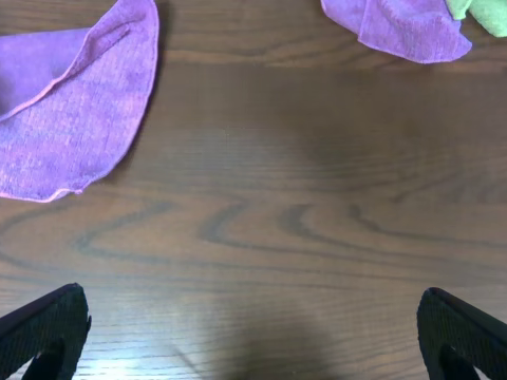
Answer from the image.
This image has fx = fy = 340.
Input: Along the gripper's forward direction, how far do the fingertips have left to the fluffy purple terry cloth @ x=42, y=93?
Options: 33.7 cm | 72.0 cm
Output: 33.7 cm
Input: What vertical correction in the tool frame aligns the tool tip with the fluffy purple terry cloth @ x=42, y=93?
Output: Up 0.7 cm.
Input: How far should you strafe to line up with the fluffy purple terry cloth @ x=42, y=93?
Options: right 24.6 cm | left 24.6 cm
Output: left 24.6 cm
